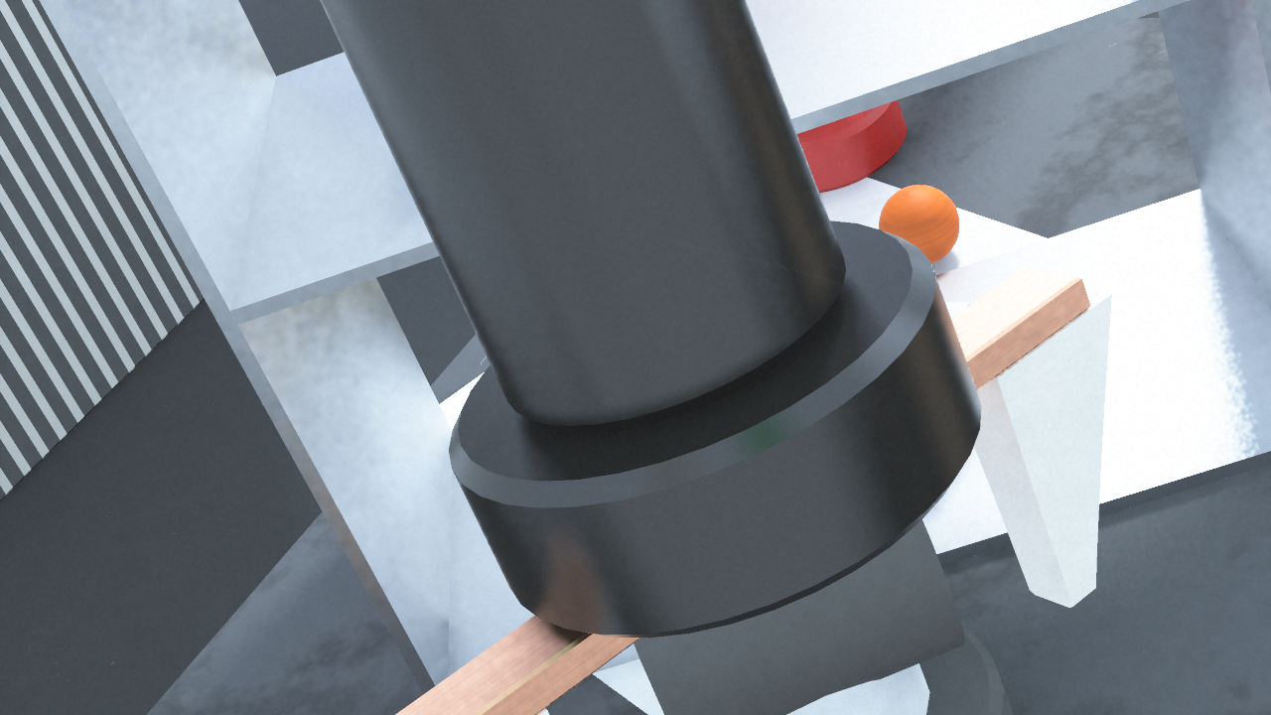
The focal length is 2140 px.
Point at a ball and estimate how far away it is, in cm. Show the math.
Position in the image: (922, 219)
Endpoints: (891, 197), (957, 240)
Size in the image = sqrt((957 - 891)^2 + (240 - 197)^2) = 79 px
Actual size: about 4.1 cm
Depth = focal length * actual size / size in the image = 2140 * 4.1 / 79 = 111.1 cm
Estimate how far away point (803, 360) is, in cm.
28.4
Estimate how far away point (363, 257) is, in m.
0.850
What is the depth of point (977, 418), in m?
0.300
